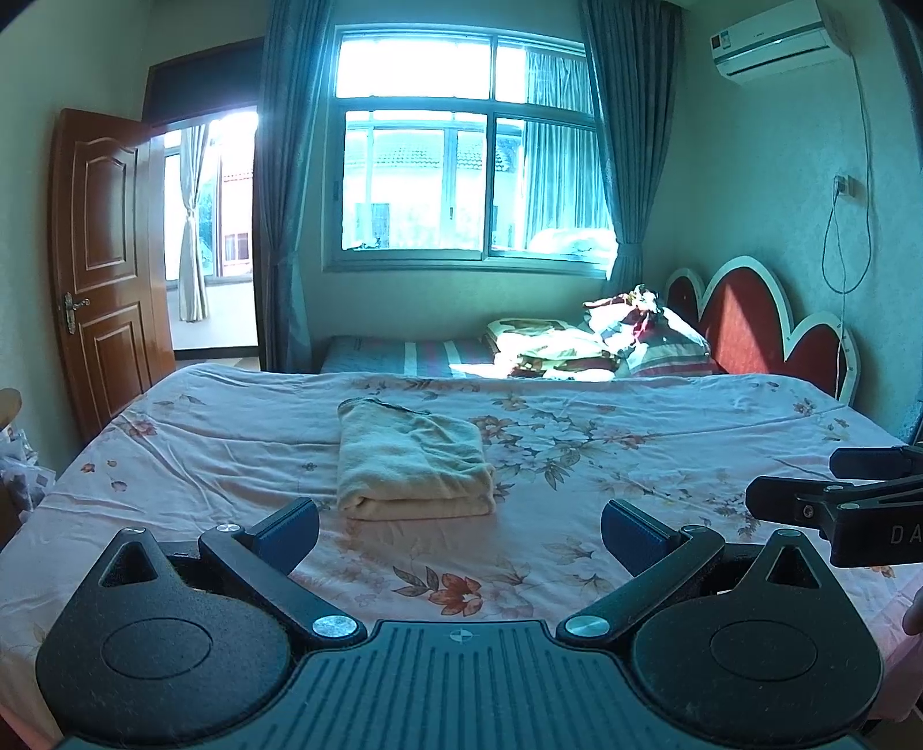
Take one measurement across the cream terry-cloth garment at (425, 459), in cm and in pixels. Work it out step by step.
Actual size ≈ 20.4 cm
Edge pixels: (337, 459), (486, 459)
Apparent size = 486 − 337 = 149 px
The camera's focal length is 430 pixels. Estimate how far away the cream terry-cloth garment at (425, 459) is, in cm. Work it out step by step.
Distance = focal length × actual size / apparent size = 430 × 20.4 / 149 = 58.9 cm
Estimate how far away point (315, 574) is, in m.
0.422
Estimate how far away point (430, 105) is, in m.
1.979
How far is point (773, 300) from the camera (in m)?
1.542
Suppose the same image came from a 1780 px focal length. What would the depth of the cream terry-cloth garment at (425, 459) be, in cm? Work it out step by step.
Distance = focal length × actual size / apparent size = 1780 × 20.4 / 149 = 243.7 cm
